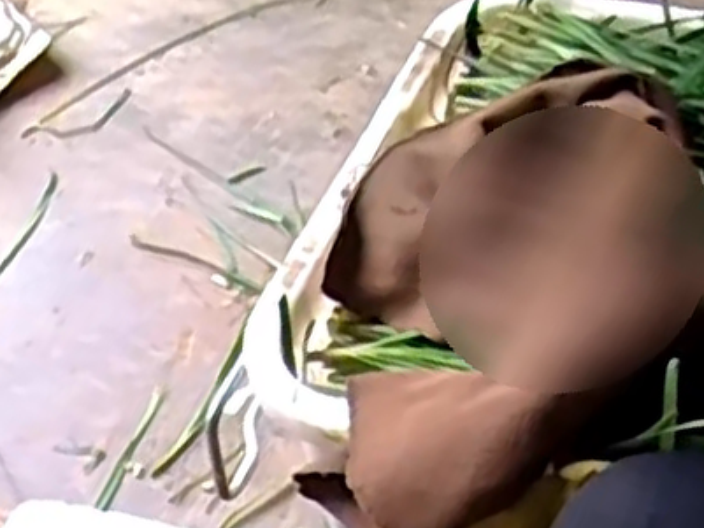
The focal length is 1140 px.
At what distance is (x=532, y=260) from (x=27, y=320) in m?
0.716

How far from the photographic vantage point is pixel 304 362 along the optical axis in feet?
2.504

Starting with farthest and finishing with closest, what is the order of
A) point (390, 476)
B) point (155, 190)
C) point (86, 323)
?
point (155, 190) → point (86, 323) → point (390, 476)

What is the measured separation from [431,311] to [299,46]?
86.6cm

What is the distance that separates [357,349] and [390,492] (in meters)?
0.166

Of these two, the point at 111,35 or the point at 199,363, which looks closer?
the point at 199,363

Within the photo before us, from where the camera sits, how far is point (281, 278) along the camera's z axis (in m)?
0.752

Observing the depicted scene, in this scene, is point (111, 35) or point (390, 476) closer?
point (390, 476)

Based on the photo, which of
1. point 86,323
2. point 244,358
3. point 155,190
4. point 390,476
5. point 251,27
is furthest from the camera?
point 251,27

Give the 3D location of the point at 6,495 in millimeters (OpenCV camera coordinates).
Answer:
(-340, 228, 1107)

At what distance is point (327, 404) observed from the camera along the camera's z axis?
0.675 m

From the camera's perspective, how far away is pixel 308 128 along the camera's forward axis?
57.18 inches

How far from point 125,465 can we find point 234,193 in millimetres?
387

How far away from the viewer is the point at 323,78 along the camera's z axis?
1.514 metres

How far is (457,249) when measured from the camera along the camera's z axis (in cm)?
75.3

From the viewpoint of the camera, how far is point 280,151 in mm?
1435

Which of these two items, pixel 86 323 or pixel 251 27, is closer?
pixel 86 323

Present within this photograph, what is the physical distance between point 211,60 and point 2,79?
287 mm

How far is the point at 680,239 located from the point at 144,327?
69.0 cm

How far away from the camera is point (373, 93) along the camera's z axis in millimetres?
1486

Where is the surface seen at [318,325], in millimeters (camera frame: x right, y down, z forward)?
(-23, 43, 797)

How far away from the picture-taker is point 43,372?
121.2cm

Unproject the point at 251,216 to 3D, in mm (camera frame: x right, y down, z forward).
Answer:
(-117, -55, 1339)
